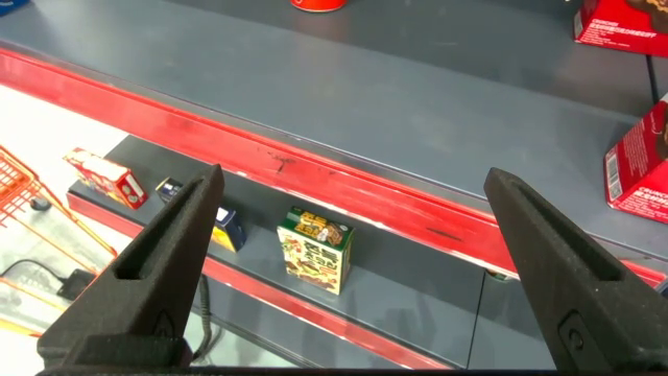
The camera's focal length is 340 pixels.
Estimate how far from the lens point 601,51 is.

Around 36.8 centimeters.

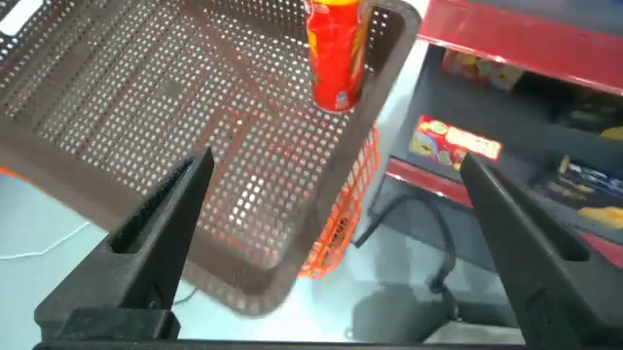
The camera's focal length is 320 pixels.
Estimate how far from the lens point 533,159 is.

Around 61.5 centimeters.

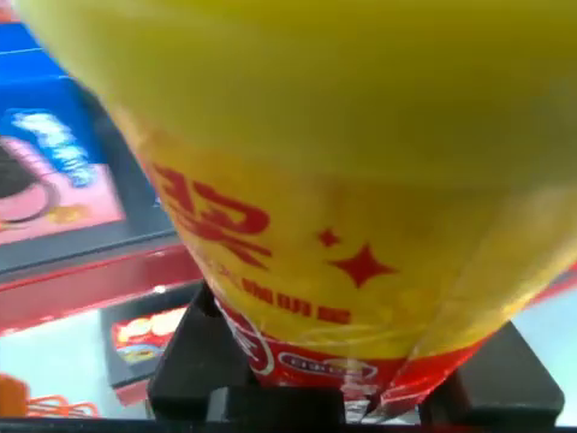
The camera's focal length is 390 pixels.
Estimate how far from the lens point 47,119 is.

Around 18.8 centimeters.

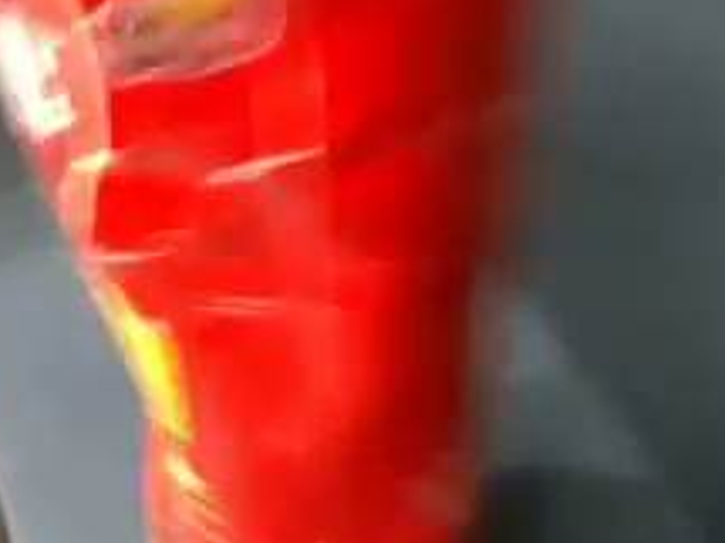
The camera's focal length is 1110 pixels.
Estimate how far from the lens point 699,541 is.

Around 24.2 centimeters.

